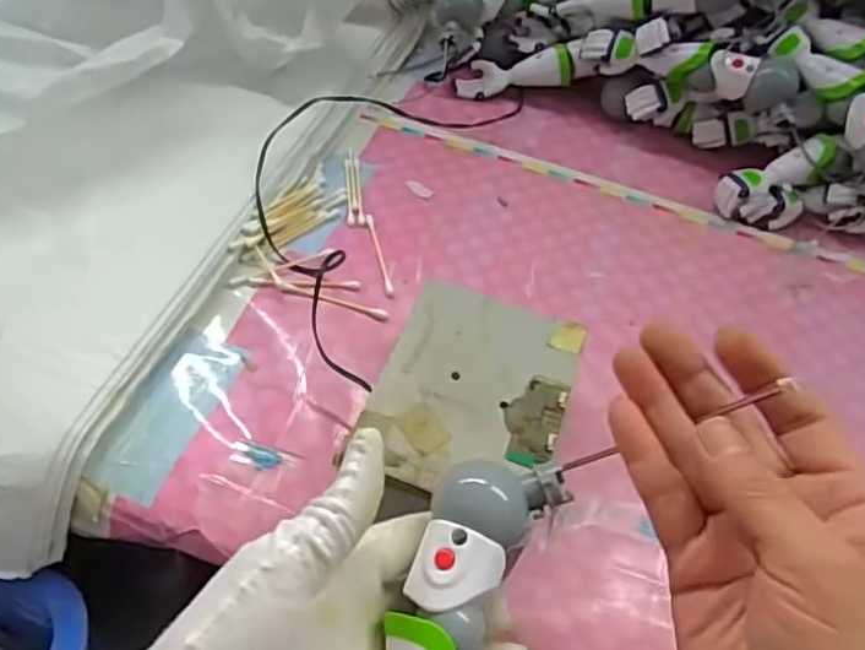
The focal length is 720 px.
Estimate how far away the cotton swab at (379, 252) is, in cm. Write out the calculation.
Edges: (368, 214), (391, 297)
Physical size ≈ 5.7 cm
Size in the image = √((391 - 368)² + (297 - 214)²) = 86 px
Distance = focal length × physical size / size in the image = 720 × 5.7 / 86 = 47.7 cm
